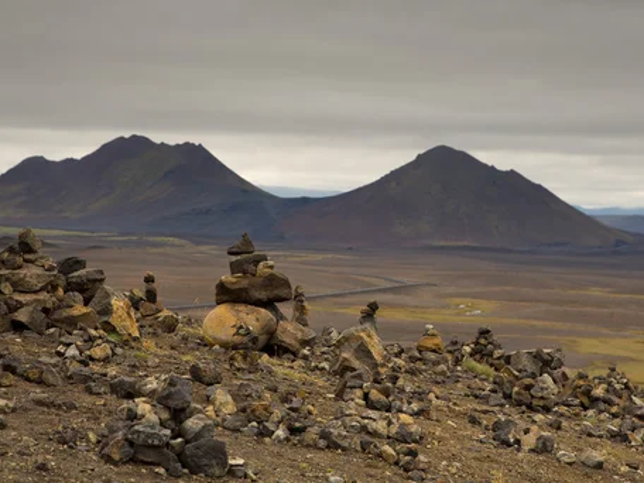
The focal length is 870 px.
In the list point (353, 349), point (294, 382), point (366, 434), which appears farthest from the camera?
point (353, 349)

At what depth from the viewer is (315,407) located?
16393 mm

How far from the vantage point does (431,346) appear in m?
29.5

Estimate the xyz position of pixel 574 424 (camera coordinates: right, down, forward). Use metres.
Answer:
(5.90, 4.28, 20.38)

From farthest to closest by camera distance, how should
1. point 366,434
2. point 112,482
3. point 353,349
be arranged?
point 353,349 > point 366,434 > point 112,482

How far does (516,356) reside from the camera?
28825mm

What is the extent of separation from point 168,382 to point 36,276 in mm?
9281

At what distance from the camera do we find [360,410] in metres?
16.6

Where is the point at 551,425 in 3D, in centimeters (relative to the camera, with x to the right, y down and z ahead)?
(505, 405, 1915)

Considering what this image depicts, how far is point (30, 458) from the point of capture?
1059cm

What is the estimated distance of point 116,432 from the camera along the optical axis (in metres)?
11.6

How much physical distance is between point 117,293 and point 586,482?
13.6 meters

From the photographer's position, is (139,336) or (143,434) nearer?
(143,434)

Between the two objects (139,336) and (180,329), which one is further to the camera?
(180,329)

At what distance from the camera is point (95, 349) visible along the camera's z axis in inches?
675

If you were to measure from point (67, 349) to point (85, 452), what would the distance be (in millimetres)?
6283

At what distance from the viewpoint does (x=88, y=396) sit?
1432 cm

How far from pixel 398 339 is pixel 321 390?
133 feet

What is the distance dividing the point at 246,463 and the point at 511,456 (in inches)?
220

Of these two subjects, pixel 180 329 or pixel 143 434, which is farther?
pixel 180 329

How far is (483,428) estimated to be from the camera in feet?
57.8

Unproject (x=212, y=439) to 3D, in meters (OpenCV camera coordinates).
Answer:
(-1.45, 2.63, 11.60)

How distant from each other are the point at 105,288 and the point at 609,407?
45.0ft
